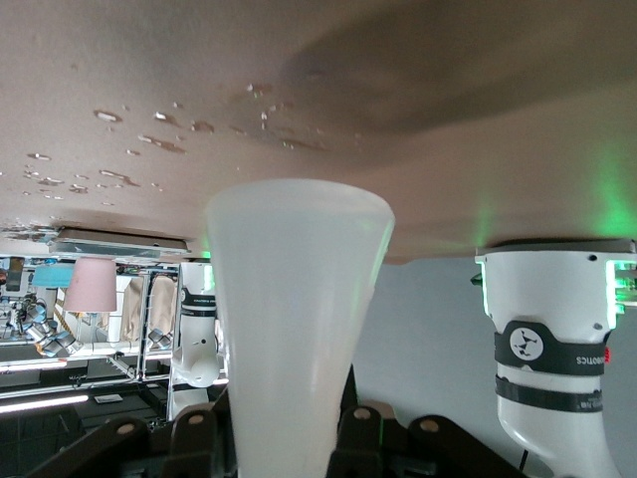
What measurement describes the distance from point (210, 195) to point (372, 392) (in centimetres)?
159.4

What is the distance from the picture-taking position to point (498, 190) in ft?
0.806

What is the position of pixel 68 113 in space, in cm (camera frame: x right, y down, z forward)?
(-10.5, -5.3, 15.9)

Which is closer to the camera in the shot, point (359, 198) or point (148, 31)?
point (148, 31)

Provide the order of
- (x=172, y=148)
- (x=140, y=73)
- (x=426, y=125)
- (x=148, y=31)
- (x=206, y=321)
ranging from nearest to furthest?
(x=148, y=31), (x=140, y=73), (x=426, y=125), (x=172, y=148), (x=206, y=321)

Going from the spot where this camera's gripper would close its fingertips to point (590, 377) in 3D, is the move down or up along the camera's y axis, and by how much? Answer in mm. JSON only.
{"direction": "down", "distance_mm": 95}

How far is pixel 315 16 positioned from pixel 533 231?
15.15 inches

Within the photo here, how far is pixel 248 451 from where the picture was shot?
0.407ft

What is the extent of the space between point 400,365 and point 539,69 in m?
1.609

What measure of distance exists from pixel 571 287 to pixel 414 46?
42.9cm

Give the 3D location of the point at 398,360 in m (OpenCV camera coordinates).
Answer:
(0.324, 0.502, 1.603)

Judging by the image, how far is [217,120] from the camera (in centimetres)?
15.9

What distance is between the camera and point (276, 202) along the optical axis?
0.422 feet

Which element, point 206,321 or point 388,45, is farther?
point 206,321

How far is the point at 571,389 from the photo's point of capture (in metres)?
0.425

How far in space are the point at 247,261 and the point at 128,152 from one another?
12.2 cm

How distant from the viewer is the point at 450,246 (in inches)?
23.04

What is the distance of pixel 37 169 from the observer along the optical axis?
0.826 ft

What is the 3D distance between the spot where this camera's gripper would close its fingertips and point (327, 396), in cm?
3.8

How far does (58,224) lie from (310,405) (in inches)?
22.60

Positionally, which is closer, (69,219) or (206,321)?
(69,219)

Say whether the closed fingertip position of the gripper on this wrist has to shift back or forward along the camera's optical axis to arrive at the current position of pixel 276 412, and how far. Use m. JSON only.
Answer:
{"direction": "back", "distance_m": 0.041}

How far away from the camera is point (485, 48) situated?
10.3 centimetres

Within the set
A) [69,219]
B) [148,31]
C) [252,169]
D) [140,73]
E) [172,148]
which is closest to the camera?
[148,31]

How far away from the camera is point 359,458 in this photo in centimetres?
9.0

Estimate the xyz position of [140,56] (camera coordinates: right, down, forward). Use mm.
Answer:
(-54, -56, 115)

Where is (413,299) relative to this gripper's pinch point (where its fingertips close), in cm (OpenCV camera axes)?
(38.7, 17.9, 140.3)
